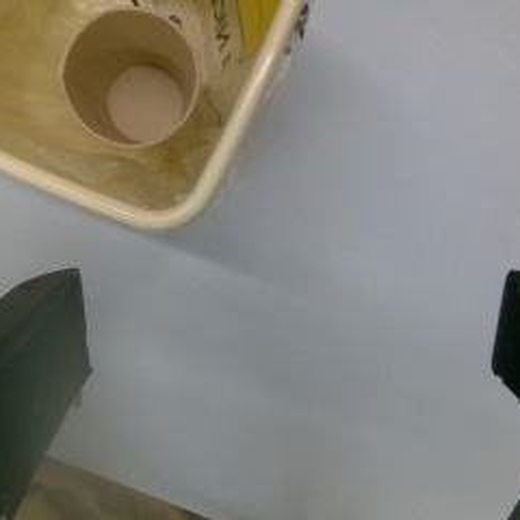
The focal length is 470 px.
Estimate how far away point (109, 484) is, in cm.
39.7
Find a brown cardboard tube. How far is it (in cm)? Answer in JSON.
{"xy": [128, 76], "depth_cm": 32.3}
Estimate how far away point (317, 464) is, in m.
0.400
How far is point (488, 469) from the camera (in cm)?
40.9
